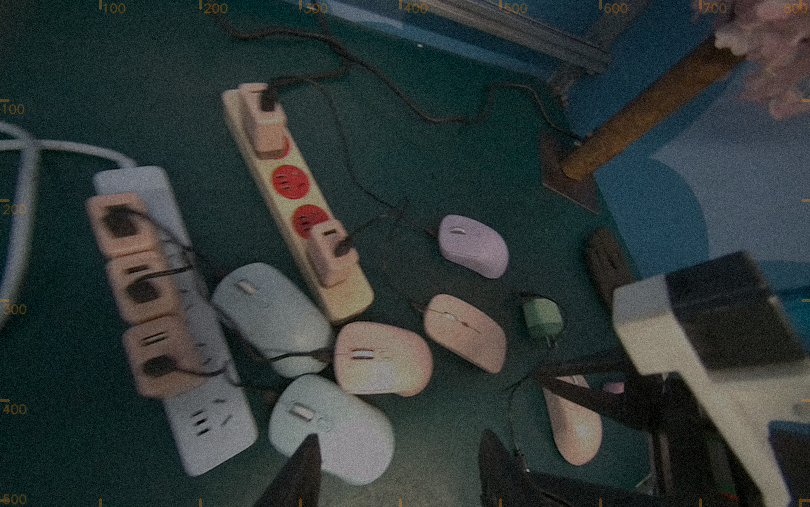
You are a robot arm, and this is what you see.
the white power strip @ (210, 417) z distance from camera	200 millimeters
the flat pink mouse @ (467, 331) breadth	56 millimeters
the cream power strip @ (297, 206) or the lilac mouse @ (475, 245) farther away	The lilac mouse
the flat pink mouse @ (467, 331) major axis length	107 millimeters
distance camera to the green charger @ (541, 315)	358 millimeters
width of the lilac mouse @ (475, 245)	55 millimeters
